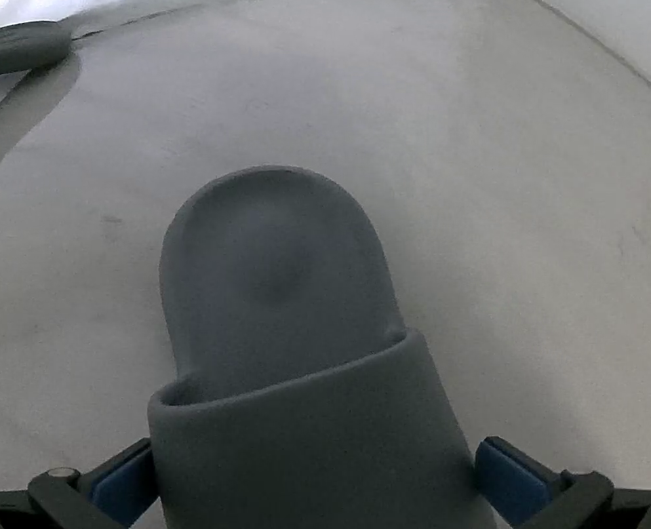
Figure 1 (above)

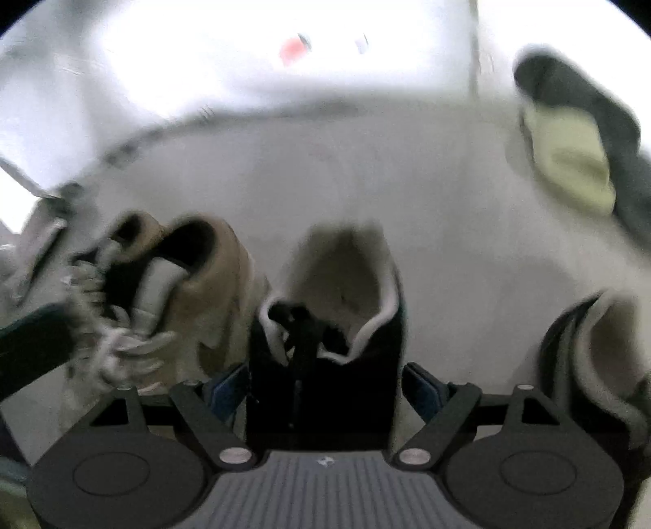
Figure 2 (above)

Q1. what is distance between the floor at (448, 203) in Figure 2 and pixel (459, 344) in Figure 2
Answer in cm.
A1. 18.7 centimeters

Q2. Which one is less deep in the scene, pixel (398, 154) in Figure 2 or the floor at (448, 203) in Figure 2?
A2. the floor at (448, 203) in Figure 2

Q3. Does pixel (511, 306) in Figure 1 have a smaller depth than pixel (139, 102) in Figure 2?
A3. yep

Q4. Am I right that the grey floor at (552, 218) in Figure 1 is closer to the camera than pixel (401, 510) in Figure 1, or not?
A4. nope

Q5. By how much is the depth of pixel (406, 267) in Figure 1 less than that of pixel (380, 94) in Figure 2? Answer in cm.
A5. 20.7 centimeters

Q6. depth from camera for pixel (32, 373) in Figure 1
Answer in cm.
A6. 20.9 centimeters

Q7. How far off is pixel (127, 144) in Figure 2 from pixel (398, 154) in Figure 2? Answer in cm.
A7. 72.2 centimeters

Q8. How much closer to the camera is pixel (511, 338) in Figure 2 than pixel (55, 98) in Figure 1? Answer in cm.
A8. 15.4 centimeters

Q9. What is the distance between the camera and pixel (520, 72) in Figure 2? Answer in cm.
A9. 33.3 centimeters

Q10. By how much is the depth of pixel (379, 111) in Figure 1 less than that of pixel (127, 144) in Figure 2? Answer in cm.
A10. 28.8 centimeters

